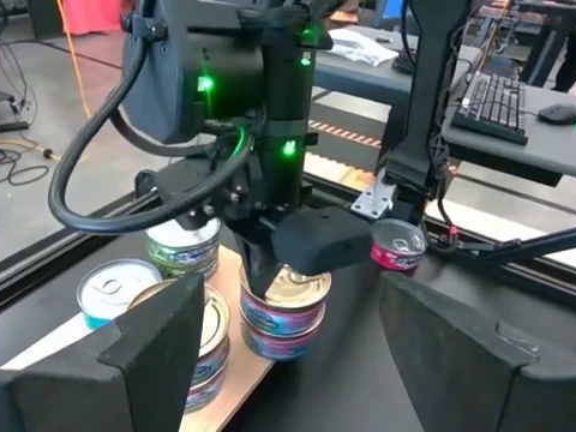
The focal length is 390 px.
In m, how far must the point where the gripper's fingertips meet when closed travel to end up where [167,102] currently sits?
0.138

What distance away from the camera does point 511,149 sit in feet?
2.762

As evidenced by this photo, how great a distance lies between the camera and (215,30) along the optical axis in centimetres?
21.2

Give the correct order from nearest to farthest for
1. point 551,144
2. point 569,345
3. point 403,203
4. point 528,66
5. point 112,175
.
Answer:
point 569,345, point 403,203, point 551,144, point 112,175, point 528,66

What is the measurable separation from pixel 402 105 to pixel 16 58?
177.42 inches

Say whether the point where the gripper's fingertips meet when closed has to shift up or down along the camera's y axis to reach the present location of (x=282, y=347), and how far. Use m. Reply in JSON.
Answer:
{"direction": "down", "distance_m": 0.108}

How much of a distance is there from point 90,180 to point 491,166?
2.093 metres

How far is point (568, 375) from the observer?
5.7cm

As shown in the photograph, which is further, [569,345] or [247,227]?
[569,345]

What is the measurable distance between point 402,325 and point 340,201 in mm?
632

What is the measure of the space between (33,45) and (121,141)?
279.0 cm

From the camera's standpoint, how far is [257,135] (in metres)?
0.268

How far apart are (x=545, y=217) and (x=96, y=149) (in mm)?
2740

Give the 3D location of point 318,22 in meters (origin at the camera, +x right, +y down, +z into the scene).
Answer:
(0.018, -0.119, 0.241)

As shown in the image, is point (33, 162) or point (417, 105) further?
point (33, 162)

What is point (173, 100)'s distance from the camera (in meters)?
0.198

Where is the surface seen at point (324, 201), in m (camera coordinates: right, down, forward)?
(0.064, -0.027, 0.713)

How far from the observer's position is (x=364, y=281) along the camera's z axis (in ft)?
1.821

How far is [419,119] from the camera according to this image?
1.715ft

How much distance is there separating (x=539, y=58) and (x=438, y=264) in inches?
130.69

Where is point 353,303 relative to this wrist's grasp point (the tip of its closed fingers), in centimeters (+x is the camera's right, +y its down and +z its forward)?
(8.4, 9.5, 41.1)

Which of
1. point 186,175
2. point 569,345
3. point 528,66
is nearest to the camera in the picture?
point 186,175

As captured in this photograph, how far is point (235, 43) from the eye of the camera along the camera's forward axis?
0.728ft

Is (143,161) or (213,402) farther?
(143,161)

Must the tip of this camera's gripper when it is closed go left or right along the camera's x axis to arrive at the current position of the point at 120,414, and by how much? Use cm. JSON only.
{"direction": "left", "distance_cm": 2.5}

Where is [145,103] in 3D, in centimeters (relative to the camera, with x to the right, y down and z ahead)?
(-8.1, -6.4, 21.5)

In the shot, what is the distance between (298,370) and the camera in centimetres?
42.8
